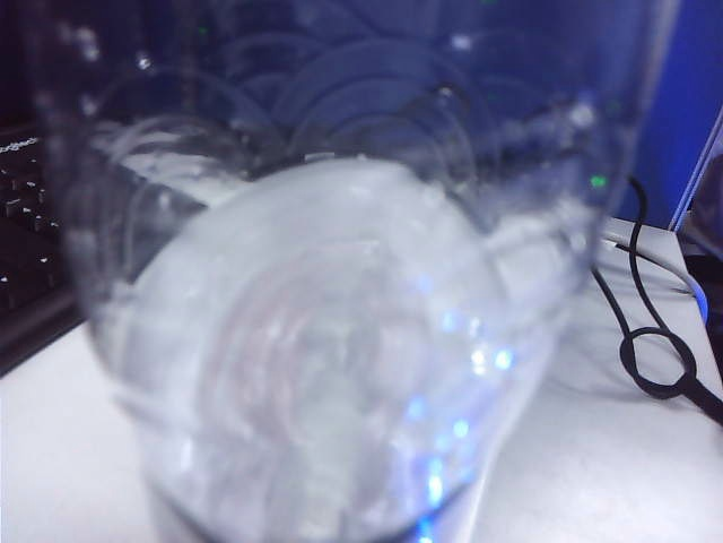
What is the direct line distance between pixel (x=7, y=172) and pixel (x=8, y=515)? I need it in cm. 18.4 cm.
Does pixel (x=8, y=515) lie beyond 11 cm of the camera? Yes.
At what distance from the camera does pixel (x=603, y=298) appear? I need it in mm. 292 mm.
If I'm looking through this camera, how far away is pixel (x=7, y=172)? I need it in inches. 10.4 in.
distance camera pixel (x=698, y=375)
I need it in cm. 24.7 cm.
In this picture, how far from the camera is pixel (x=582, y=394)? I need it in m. 0.231 m.
